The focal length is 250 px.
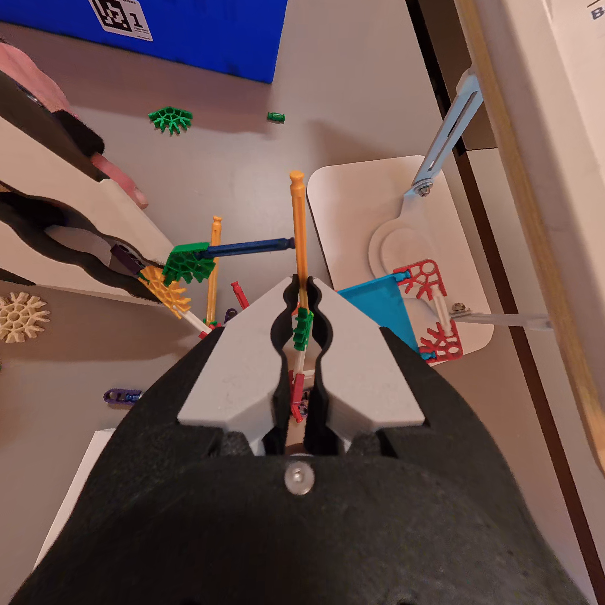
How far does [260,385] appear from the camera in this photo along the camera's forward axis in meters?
0.07

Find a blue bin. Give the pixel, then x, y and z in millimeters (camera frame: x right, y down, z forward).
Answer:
(183, 29), at (-103, -237, 221)

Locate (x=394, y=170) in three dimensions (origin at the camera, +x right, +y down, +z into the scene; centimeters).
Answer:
(10.3, -14.6, 28.2)

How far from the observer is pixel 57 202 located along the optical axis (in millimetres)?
124

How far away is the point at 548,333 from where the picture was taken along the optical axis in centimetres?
29.7

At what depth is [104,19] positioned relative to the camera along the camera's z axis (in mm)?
217

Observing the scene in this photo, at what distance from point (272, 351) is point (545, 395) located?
1.172ft

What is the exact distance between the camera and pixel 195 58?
0.25 metres

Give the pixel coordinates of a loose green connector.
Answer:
[170,118]

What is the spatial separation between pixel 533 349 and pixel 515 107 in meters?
0.29

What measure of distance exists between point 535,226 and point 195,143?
0.27 m

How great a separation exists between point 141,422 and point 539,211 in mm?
160

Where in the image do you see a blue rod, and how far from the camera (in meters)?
(245,248), 0.132 meters

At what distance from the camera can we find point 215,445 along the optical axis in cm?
5.9

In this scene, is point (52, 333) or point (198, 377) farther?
point (52, 333)

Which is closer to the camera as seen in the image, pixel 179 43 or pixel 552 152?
pixel 552 152

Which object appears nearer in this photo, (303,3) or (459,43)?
(303,3)

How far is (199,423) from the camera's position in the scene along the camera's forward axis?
0.207 ft

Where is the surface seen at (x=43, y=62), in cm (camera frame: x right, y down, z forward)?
(-23.0, -21.4, 22.6)

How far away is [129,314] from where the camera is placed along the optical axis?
0.694ft
